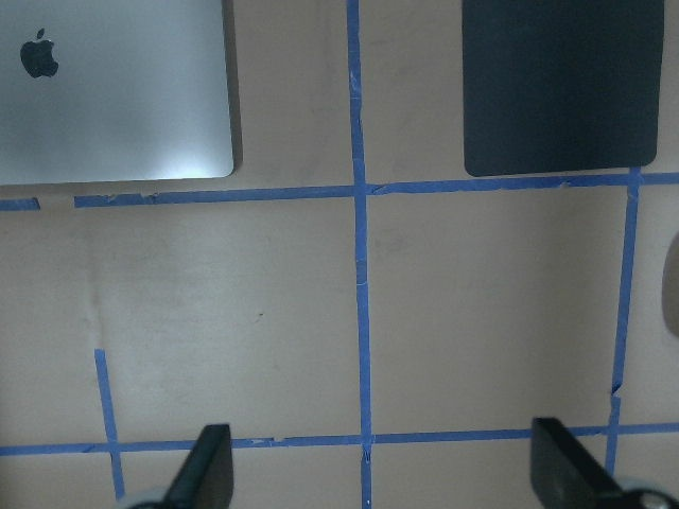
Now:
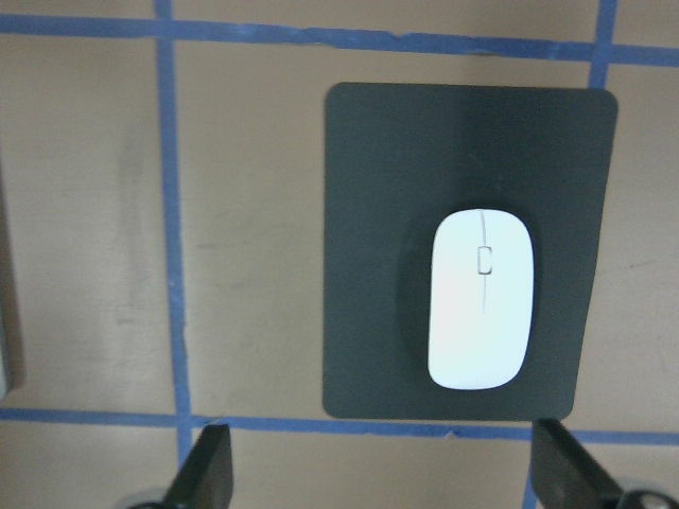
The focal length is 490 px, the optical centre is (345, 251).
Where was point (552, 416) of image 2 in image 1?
[640, 160]
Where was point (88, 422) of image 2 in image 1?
[289, 196]
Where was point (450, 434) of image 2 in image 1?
[563, 183]
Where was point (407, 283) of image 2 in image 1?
[524, 60]
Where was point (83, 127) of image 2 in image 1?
out of view
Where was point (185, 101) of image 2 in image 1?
out of view
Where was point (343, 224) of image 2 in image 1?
[475, 16]
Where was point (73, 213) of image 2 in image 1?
[282, 26]
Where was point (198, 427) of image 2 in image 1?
[371, 194]
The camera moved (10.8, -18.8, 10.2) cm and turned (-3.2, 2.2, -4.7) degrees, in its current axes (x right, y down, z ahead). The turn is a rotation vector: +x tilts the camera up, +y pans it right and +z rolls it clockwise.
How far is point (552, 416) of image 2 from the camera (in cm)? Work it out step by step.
Match in image 1: (640, 160)
Lens distortion: small
Without the rotation = (640, 160) rotated by (3.2, -2.2, 4.7) degrees = (625, 157)
Disparity in y = 157 - 416 = -259 px
Pixels from centre = 157 - 251 = -94 px
Depth = (focal length * move down - pixels from centre * move ahead) / disparity = (490 * (-18.8) - (-94) * 10.2) / (-259) = (-9212 - (-958.8)) / (-259) = -8253.2 / (-259) = 31.9 cm
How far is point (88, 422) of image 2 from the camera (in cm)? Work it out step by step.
Match in image 1: (289, 196)
Lens distortion: small
Without the rotation = (289, 196) rotated by (3.2, -2.2, 4.7) degrees = (275, 163)
Disparity in y = 163 - 422 = -259 px
Pixels from centre = 163 - 251 = -88 px
Depth = (focal length * move down - pixels from centre * move ahead) / disparity = (490 * (-18.8) - (-88) * 10.2) / (-259) = (-9212 - (-897.6)) / (-259) = -8314.4 / (-259) = 32.1 cm
